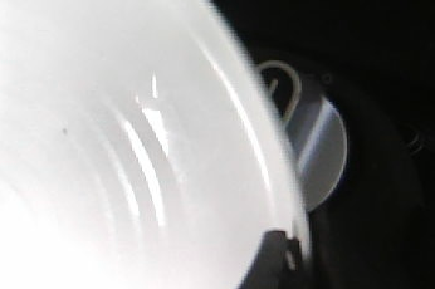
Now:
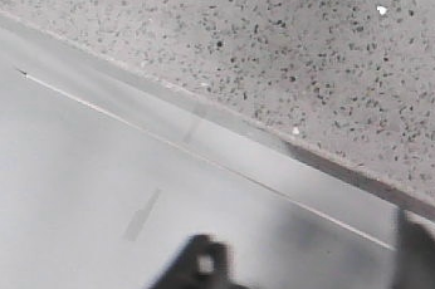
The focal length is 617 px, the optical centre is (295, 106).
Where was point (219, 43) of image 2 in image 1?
out of view
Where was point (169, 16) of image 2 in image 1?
out of view
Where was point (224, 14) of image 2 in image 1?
out of view
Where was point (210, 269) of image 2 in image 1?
on the gripper
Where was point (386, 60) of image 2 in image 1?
out of view
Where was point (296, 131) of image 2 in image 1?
out of view
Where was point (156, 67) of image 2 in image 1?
out of view
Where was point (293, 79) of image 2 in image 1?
out of view
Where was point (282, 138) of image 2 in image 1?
out of view
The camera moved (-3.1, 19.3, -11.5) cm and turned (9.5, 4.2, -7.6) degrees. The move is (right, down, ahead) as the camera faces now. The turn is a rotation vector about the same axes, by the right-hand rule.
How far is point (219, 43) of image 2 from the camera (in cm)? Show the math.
Match in image 1: out of view, so can't triangulate
Depth ≈ 27.9 cm
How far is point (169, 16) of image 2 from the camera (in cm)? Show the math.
Match in image 1: out of view, so can't triangulate
Depth ≈ 29.0 cm
